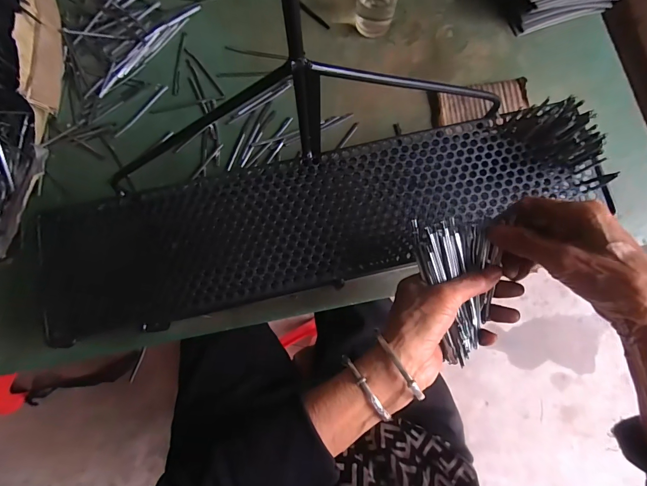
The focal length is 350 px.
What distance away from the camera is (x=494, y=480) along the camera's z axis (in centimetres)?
94.4

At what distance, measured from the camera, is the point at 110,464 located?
37.68 inches

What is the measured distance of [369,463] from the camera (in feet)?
1.164

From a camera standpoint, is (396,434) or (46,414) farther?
(46,414)

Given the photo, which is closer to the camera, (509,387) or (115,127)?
(115,127)

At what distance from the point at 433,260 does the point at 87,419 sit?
1108mm

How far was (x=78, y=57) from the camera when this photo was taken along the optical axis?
19.54 inches

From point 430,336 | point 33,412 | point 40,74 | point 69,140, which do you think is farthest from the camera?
point 33,412

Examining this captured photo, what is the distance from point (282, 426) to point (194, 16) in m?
0.556

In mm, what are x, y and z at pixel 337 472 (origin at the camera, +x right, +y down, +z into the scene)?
(12, 187, 284)

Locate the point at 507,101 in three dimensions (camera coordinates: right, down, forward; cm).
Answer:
(24.9, -19.2, 47.2)

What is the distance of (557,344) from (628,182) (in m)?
0.761

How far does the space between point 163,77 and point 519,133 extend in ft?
1.565

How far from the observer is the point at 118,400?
0.975 metres

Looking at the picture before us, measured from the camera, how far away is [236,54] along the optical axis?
1.681 feet

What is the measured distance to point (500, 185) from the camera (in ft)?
1.246

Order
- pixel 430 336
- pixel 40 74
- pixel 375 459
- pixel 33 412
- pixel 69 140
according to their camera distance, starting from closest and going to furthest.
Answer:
pixel 430 336 → pixel 375 459 → pixel 40 74 → pixel 69 140 → pixel 33 412

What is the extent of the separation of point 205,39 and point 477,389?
1054 mm

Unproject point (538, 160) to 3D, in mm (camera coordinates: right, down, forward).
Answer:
(237, -91, 382)

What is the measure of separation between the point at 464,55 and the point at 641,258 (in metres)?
0.384

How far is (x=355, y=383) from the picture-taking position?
0.886 ft

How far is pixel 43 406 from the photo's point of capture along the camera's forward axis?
0.962m
